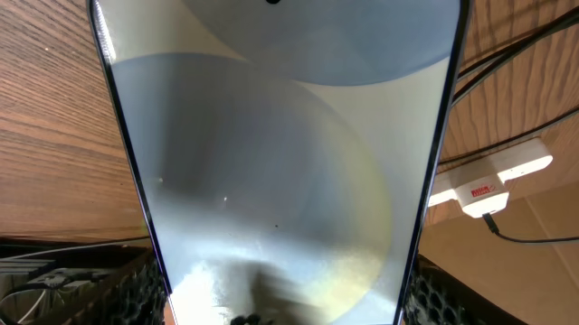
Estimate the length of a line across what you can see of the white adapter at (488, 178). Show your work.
True span ≈ 6.3 cm
Endpoints: (481, 158), (501, 209)
Span in the image = √((501 - 481)² + (209 - 158)²) = 55 px
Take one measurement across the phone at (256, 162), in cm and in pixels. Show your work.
True span ≈ 7.6 cm
Endpoints: (129, 162), (436, 162)
Span in the image = 436 - 129 = 307 px
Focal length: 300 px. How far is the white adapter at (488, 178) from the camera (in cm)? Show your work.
Distance from the camera = focal length · true span / span in the image = 300 · 6.3 / 55 = 34.4 cm
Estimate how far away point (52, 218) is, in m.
0.259
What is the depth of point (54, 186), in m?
0.213
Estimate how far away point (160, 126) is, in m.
0.070
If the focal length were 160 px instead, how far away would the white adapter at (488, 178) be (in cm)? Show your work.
Distance from the camera = focal length · true span / span in the image = 160 · 6.3 / 55 = 18.3 cm
